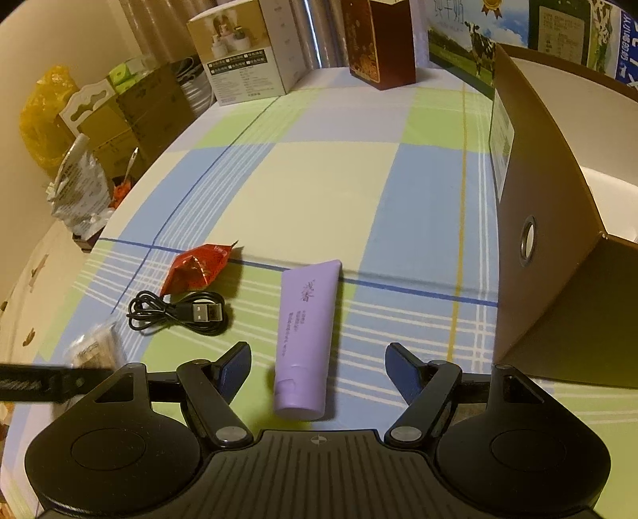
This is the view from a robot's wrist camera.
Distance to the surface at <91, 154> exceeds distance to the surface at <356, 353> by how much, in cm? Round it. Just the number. 58
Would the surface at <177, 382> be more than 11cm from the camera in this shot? No.
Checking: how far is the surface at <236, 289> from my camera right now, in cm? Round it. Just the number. 22
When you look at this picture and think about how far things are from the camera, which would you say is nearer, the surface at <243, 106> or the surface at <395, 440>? surface at <395, 440>
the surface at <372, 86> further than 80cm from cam No.
